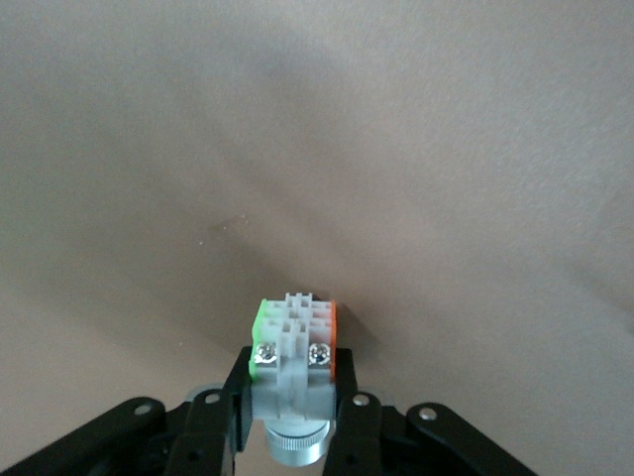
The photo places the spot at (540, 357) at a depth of 0.147 metres.
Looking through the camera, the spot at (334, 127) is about 0.137 metres away.
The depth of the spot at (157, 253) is 0.163 metres.
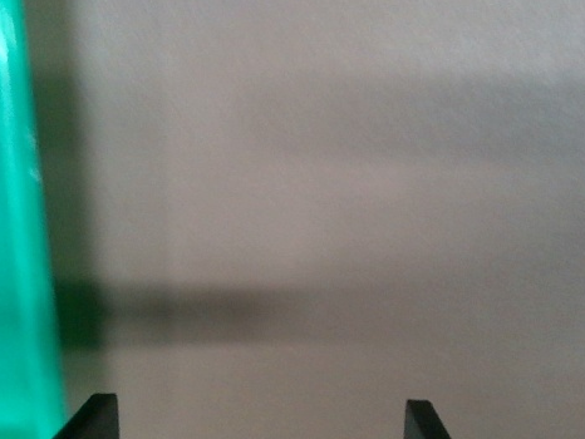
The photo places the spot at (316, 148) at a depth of 0.209 metres.
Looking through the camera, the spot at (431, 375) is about 0.243 metres away.
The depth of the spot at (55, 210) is 0.209 metres.
